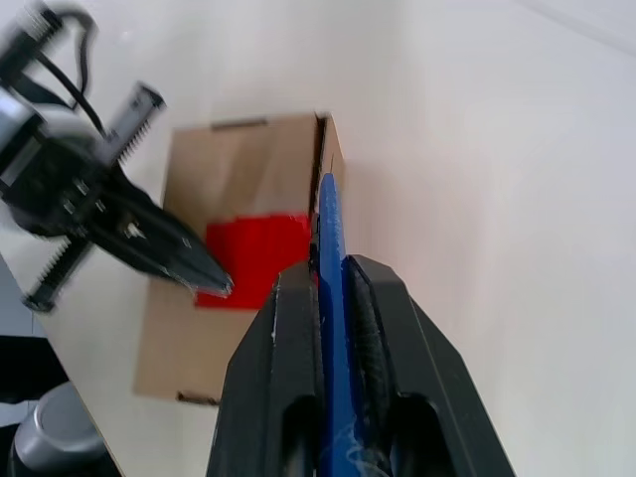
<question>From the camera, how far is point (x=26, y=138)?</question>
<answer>16.6 centimetres, roughly.</answer>
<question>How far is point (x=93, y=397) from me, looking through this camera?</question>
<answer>Close to 27.9 centimetres.</answer>
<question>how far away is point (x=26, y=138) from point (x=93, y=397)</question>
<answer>Best guess: 19.5 centimetres.</answer>
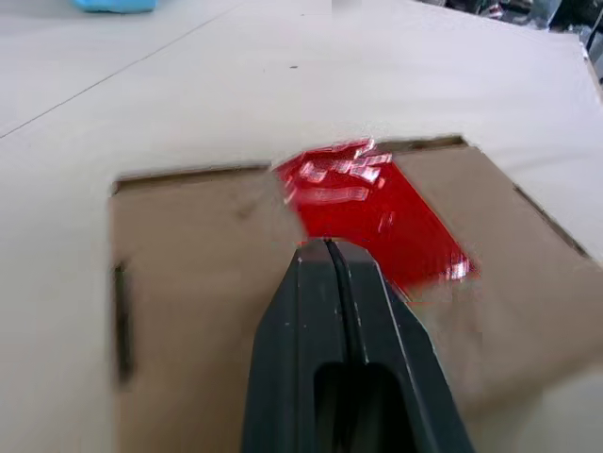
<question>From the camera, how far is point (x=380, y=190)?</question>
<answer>13.2 centimetres, roughly.</answer>
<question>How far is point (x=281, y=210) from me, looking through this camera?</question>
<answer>Close to 11.9 centimetres.</answer>
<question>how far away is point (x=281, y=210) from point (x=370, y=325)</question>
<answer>Best guess: 6.4 centimetres.</answer>
